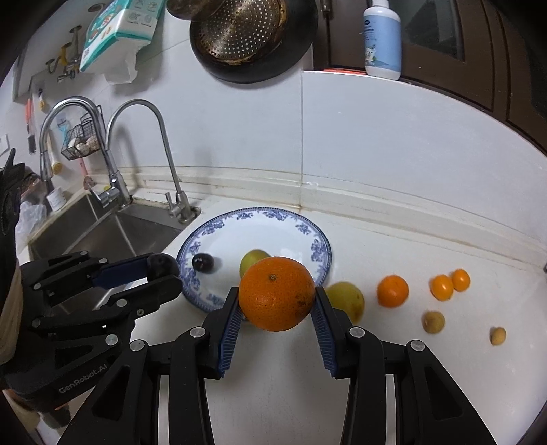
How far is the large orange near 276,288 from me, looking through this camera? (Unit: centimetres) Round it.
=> Approx. 10 cm
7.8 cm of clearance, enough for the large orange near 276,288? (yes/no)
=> Yes
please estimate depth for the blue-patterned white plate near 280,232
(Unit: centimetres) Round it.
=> Approx. 33 cm
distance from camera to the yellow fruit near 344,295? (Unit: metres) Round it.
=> Approx. 0.19 m
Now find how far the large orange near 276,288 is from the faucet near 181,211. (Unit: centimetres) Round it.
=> Approx. 35 cm
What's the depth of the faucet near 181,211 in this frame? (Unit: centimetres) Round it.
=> Approx. 38 cm
